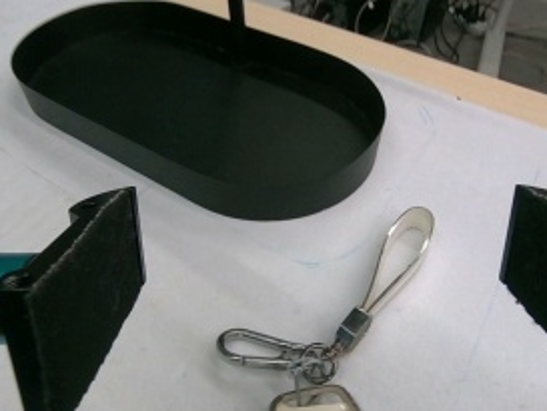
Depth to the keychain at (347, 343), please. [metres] 0.193
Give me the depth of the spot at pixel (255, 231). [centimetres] 24.8
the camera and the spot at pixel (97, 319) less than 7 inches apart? yes
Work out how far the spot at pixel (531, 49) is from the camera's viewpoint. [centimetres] 169.8
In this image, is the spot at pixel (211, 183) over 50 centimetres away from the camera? no
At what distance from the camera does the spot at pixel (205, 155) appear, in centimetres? 28.7
